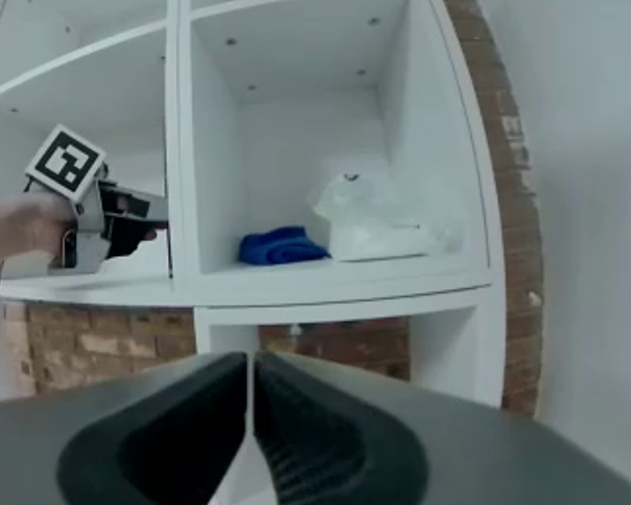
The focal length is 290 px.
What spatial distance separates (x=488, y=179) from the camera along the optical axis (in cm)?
26.4

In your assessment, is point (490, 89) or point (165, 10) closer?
point (165, 10)

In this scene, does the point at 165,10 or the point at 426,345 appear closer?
the point at 426,345

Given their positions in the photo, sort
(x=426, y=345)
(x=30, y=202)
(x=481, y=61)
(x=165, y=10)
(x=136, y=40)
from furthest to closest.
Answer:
(x=481, y=61), (x=165, y=10), (x=426, y=345), (x=136, y=40), (x=30, y=202)

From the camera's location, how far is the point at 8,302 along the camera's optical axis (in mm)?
577

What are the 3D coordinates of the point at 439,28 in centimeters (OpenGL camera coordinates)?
(14.1, 22.4, -25.4)

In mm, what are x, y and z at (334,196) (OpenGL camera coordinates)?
(26, 72, -387)

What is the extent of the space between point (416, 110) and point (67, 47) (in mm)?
755

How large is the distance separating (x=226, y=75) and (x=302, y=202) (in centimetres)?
24.1

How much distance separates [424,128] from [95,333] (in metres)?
0.78

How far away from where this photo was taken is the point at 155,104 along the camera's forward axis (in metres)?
0.42

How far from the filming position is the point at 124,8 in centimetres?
44.3

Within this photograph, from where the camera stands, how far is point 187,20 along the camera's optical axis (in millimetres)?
251

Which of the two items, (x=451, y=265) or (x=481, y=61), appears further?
(x=481, y=61)

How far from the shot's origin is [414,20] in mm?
274

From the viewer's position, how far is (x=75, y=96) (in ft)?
1.09

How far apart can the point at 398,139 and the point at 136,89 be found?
1.375 ft

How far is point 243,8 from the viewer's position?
0.25 metres

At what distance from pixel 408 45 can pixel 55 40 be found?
721mm

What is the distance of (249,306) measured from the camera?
0.27m

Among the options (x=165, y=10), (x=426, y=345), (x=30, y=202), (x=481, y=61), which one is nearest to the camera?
(x=30, y=202)

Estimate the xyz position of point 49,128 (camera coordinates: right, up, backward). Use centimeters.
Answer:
(-51.8, 23.7, -40.3)

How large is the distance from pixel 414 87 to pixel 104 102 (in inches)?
18.98
